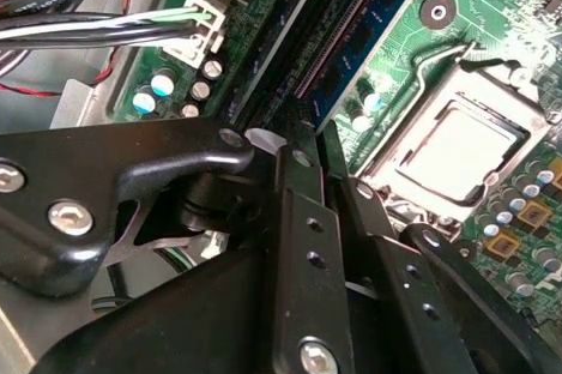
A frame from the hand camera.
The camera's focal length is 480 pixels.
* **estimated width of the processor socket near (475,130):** 55mm
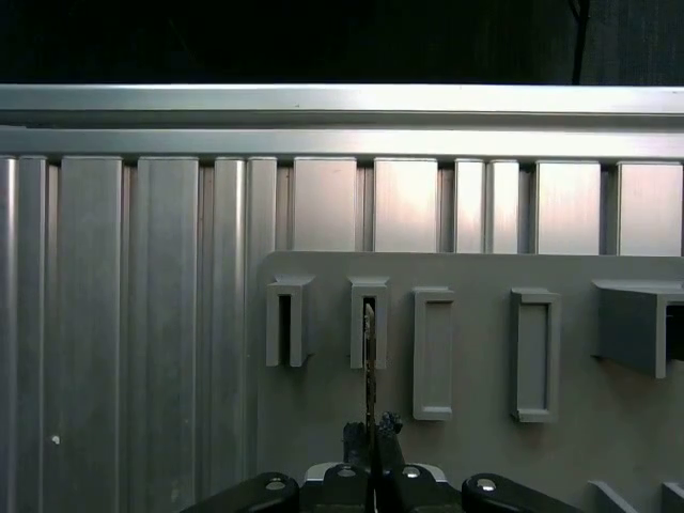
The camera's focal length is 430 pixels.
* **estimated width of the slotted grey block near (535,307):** 20mm
